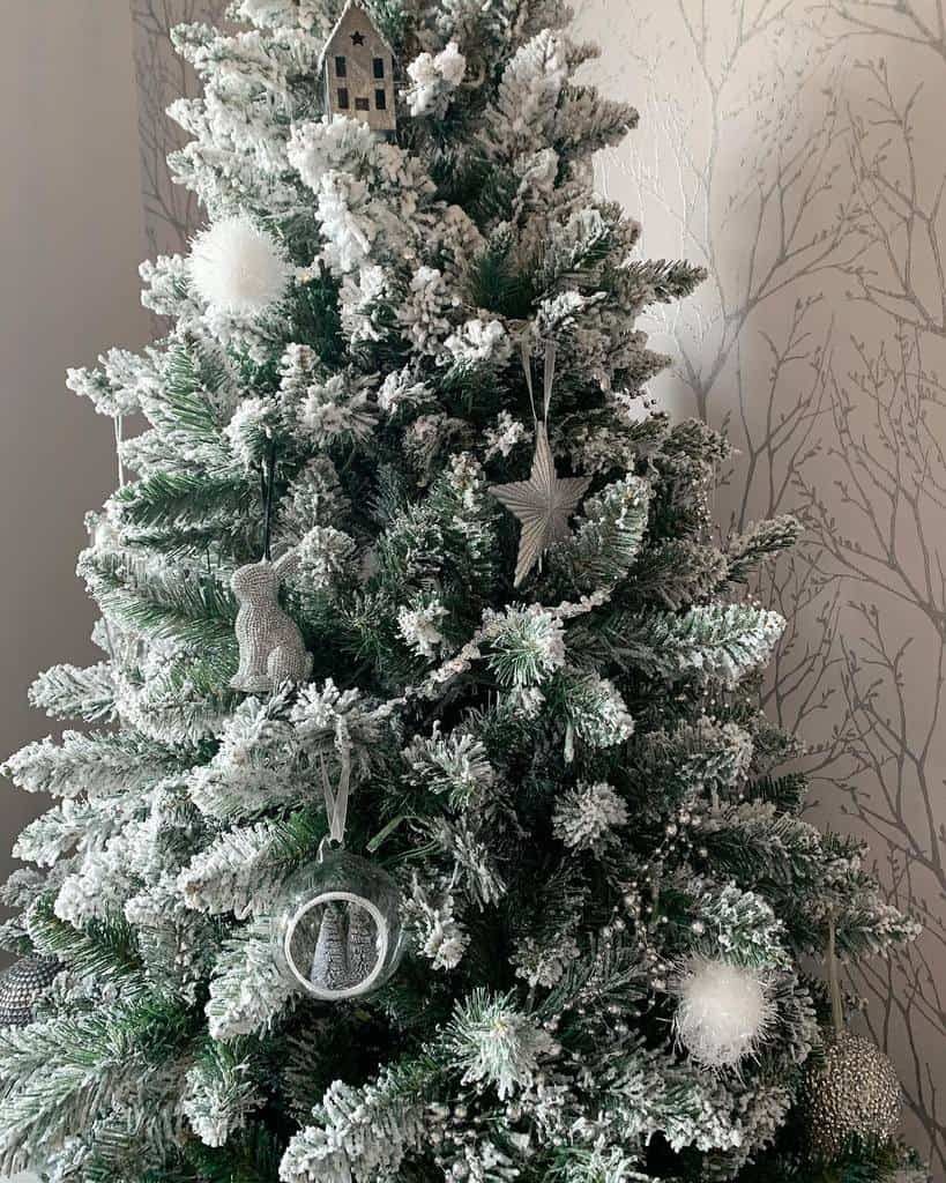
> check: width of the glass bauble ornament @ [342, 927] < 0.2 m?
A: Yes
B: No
A
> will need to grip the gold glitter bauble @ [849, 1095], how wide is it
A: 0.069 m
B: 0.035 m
A
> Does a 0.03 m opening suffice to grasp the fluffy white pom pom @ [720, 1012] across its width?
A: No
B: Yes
A
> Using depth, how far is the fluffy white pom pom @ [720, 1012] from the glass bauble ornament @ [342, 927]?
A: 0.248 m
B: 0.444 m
A
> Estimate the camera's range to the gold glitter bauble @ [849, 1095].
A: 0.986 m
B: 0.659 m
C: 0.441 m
A
